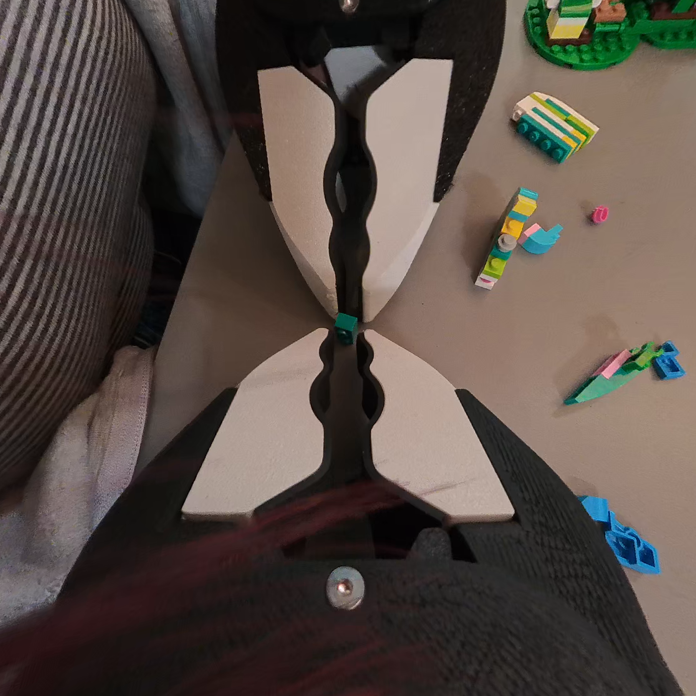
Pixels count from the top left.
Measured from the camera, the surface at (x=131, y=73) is 6.1 inches away.
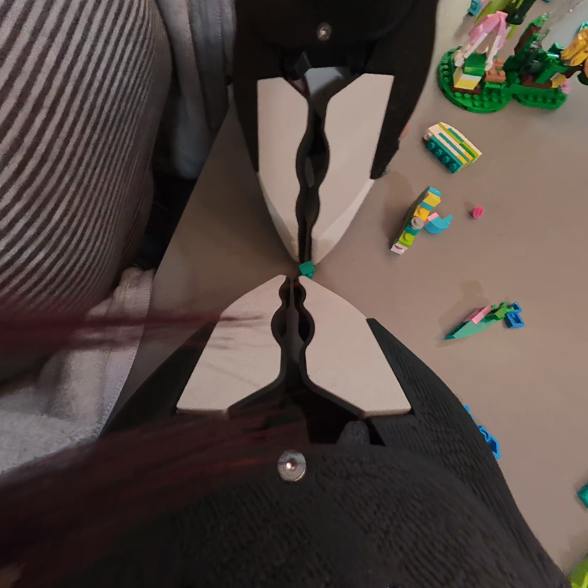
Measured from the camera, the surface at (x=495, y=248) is 6.7 inches away.
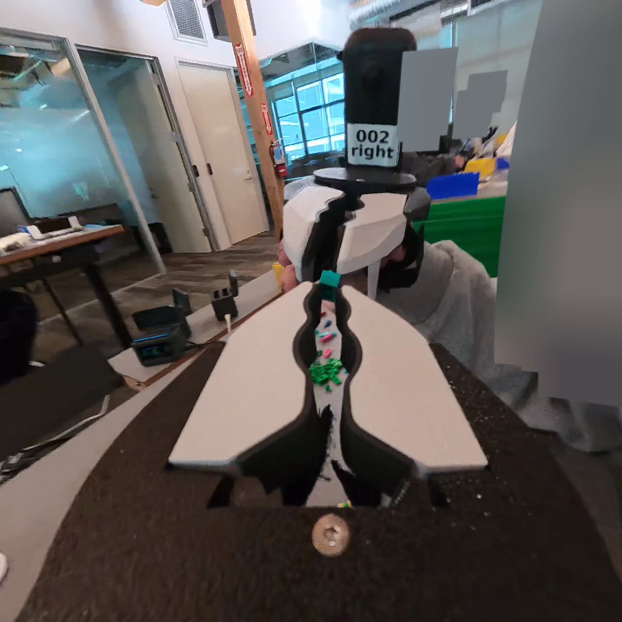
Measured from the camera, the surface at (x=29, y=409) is 19.7 inches away.
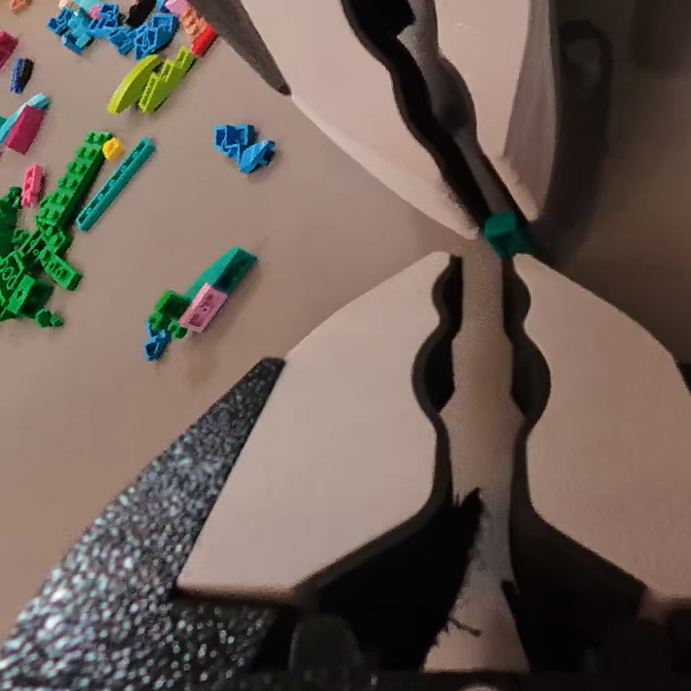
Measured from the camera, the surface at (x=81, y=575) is 2.9 inches away.
